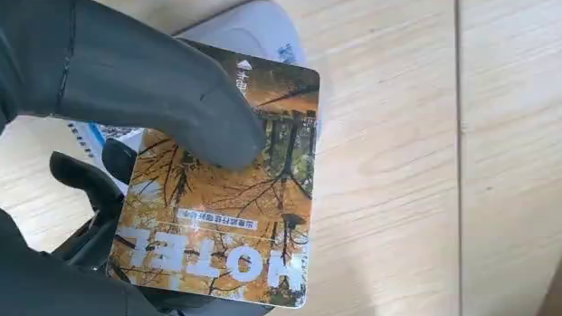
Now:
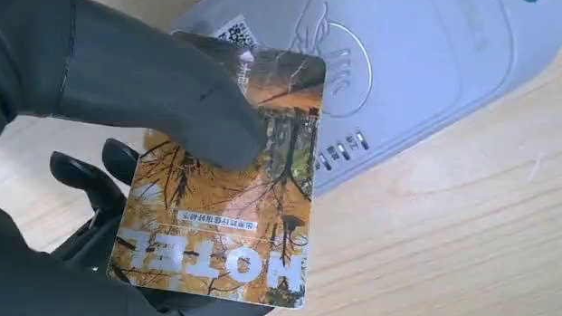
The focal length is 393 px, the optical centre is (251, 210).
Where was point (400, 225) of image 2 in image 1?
hidden
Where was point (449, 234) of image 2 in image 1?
hidden
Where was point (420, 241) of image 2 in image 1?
hidden
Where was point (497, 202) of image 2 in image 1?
hidden
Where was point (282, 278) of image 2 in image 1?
moved
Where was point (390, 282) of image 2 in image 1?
hidden
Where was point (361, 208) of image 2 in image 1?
hidden
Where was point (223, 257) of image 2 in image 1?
moved
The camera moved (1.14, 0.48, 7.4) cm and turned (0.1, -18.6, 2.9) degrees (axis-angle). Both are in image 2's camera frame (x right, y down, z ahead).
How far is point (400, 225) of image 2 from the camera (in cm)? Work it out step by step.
Same point in image 1: hidden, so can't triangulate
Depth by eye ≈ 18.7 cm
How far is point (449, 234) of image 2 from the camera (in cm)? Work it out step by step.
Same point in image 1: hidden, so can't triangulate
Depth by eye ≈ 18.9 cm
